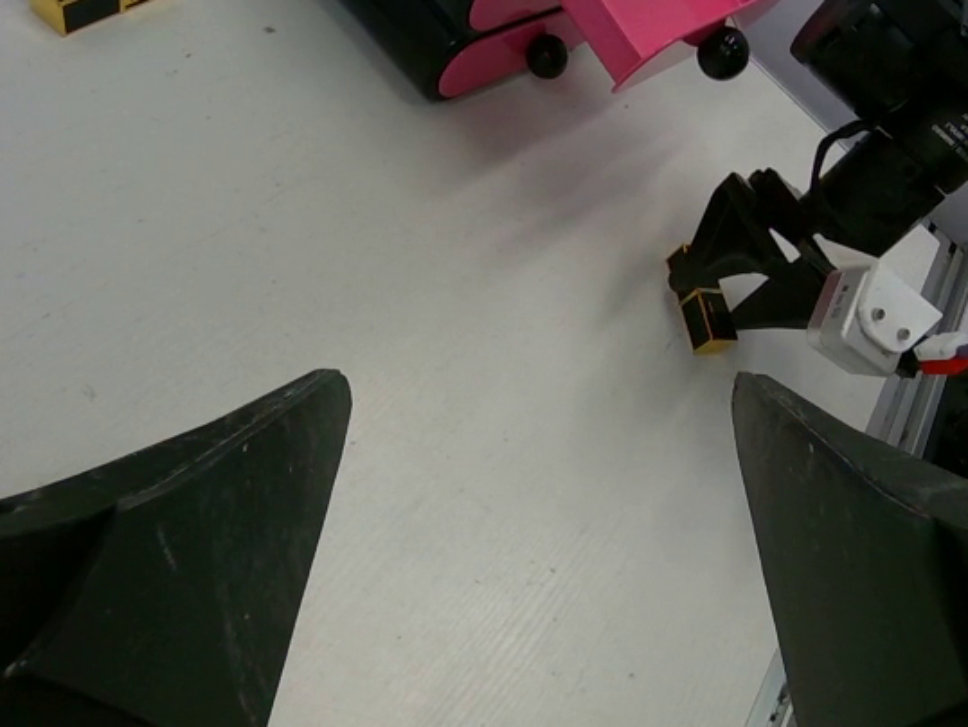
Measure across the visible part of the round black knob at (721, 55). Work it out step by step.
Physical span ≈ 3.2 cm
Endpoints: (701, 69), (746, 39)
Span in pixels = √((746 − 701)² + (69 − 39)²) = 54 px
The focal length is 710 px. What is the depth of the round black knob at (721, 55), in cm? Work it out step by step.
Depth = focal length × physical span / span in pixels = 710 × 3.2 / 54 = 42.1 cm
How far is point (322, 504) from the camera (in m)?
0.139
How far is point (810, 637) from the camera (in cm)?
10.3
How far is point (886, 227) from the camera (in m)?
0.381
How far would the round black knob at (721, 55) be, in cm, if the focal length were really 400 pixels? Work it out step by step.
Depth = focal length × physical span / span in pixels = 400 × 3.2 / 54 = 23.7 cm
